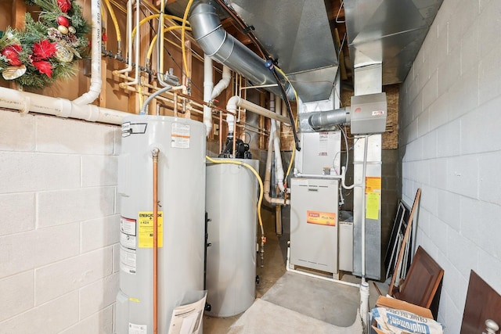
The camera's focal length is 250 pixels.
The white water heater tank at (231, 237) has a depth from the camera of 2.02 meters.
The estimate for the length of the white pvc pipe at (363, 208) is 1.20 meters.
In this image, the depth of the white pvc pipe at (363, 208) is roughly 2.07 meters.
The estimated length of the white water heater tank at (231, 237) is 1.27 meters.
